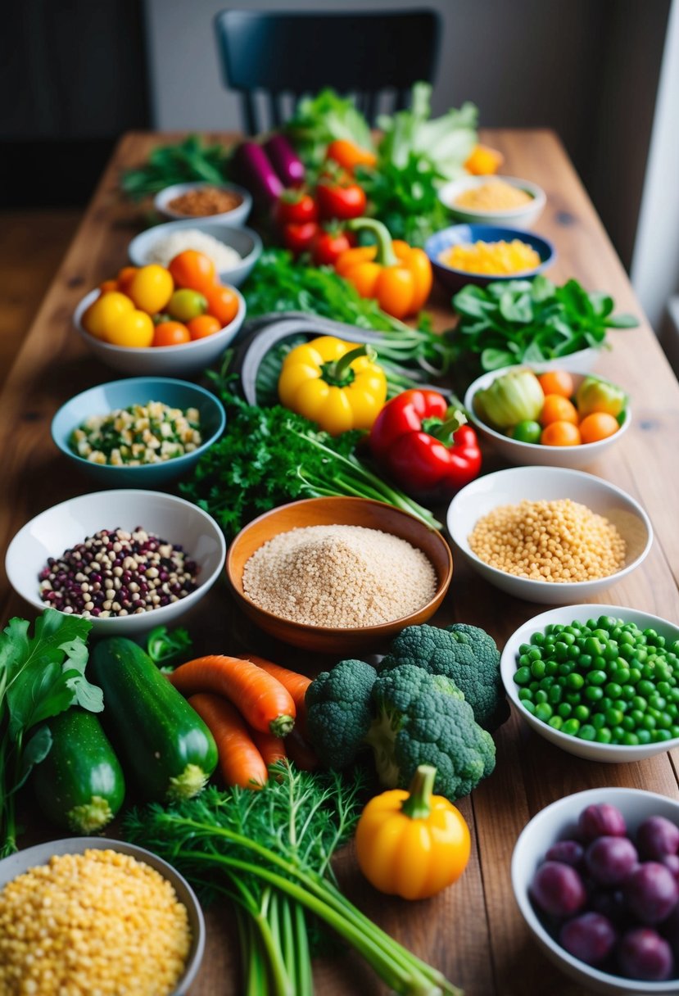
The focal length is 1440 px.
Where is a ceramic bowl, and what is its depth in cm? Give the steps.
Location: (337, 518)
Edges: (226, 572), (451, 563)
Size in the image = √((451 - 226)² + (572 - 563)²) = 225 px
True size ≈ 18.0 cm
Depth = focal length × true size / size in the image = 1440 × 18.0 / 225 = 115.2 cm
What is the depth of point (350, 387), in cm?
131.0
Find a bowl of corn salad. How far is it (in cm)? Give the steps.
Location: (138, 430)
Edges: (54, 438), (225, 420)
Size in the image = √((225 - 54)² + (438 - 420)²) = 172 px
True size ≈ 15.4 cm
Depth = focal length × true size / size in the image = 1440 × 15.4 / 172 = 128.9 cm
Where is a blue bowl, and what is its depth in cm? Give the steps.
Location: (139, 396)
Edges: (52, 434), (225, 418)
Size in the image = √((225 - 52)² + (434 - 418)²) = 174 px
True size ≈ 15.9 cm
Depth = focal length × true size / size in the image = 1440 × 15.9 / 174 = 131.6 cm
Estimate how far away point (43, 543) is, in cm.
116.1
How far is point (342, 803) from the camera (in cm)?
97.2
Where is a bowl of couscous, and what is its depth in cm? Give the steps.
Location: (549, 533)
Edges: (447, 521), (650, 545)
Size in the image = √((650 - 447)² + (545 - 521)²) = 204 px
True size ≈ 16.6 cm
Depth = focal length × true size / size in the image = 1440 × 16.6 / 204 = 117.2 cm
